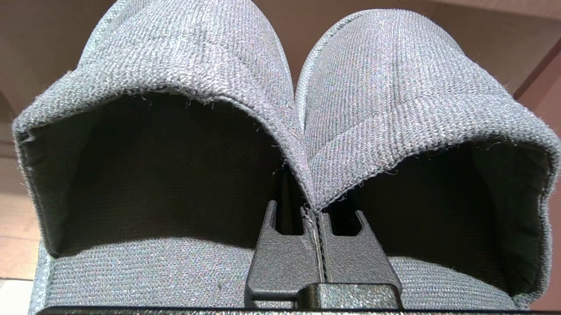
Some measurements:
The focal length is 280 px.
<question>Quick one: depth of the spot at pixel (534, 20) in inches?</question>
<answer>The spot at pixel (534, 20) has a depth from the camera of 23.4 inches.</answer>
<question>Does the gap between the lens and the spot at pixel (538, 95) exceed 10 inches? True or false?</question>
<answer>true</answer>
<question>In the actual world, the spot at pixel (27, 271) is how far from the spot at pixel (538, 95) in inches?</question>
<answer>Measured point to point, the spot at pixel (27, 271) and the spot at pixel (538, 95) are 46.7 inches apart.</answer>
